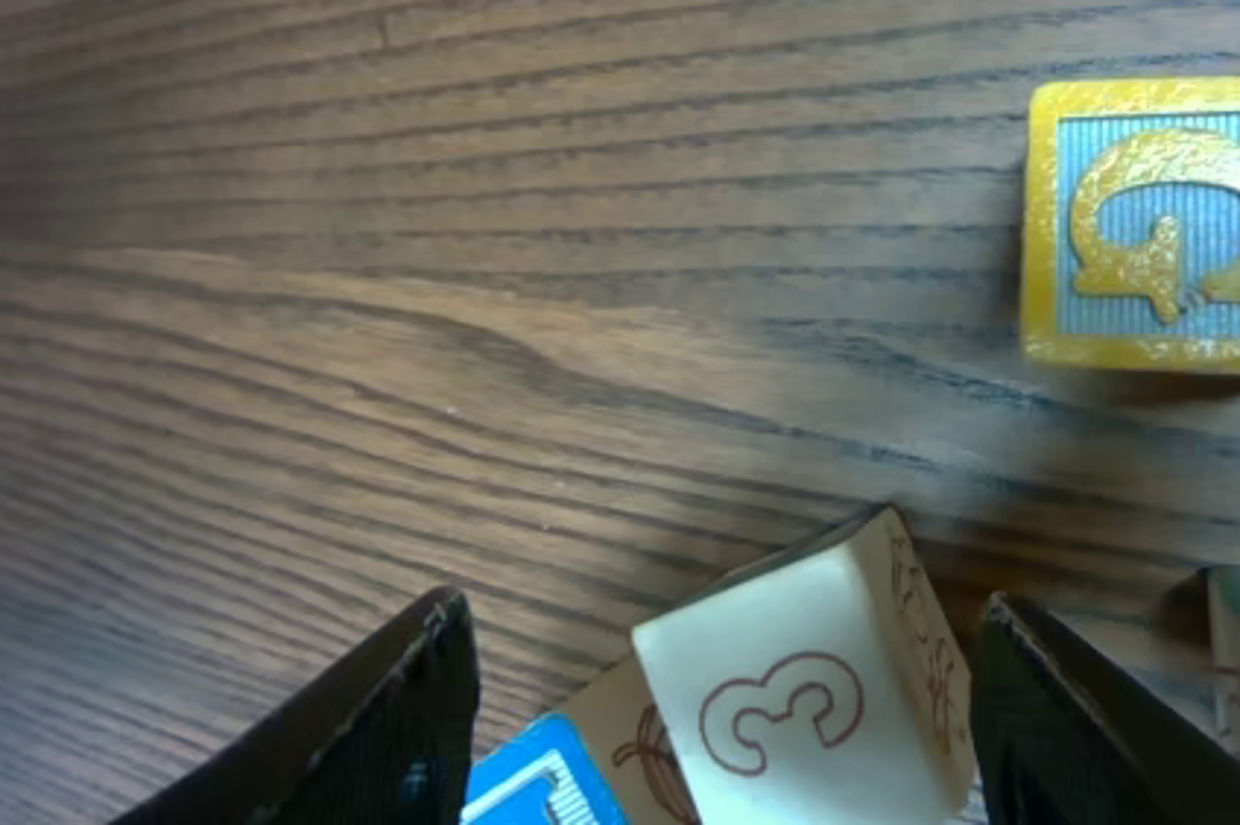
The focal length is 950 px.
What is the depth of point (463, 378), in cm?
15.7
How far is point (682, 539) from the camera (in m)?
0.141
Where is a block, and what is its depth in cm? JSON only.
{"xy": [1185, 229], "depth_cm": 9.3}
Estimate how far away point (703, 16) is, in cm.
14.6
